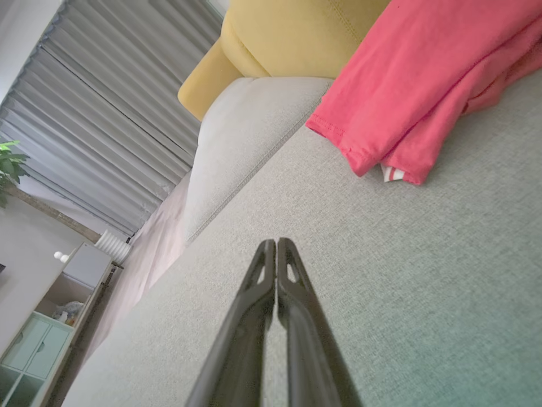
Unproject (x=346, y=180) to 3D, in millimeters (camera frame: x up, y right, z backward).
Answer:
(20, 65, -243)

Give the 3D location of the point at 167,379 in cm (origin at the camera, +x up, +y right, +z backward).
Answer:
(-17.0, -10.0, -25.5)

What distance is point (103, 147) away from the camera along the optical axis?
140.02 inches

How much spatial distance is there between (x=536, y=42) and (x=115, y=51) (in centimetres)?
390.7

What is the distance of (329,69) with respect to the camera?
67.7 centimetres

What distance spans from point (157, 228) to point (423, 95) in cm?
314.3

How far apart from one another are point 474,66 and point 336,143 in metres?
0.12

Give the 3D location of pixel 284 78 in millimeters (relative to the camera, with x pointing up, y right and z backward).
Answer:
(414, 44, -957)

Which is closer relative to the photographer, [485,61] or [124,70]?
[485,61]

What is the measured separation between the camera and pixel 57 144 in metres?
3.43

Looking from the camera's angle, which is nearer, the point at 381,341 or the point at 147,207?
the point at 381,341

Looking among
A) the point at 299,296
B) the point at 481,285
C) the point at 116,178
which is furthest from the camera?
the point at 116,178

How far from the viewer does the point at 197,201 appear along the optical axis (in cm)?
73.3

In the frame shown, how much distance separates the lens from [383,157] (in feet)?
0.66

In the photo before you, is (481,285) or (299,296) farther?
(481,285)

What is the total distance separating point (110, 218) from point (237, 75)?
2.69 meters

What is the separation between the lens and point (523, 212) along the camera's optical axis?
0.441 ft

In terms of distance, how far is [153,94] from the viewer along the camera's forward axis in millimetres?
3445

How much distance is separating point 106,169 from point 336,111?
4.06 metres

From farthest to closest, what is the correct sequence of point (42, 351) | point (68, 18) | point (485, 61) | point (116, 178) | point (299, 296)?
1. point (116, 178)
2. point (68, 18)
3. point (42, 351)
4. point (485, 61)
5. point (299, 296)

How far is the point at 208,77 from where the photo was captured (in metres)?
2.67

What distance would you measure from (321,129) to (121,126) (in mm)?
3828

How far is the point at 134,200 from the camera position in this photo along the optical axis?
12.732 ft
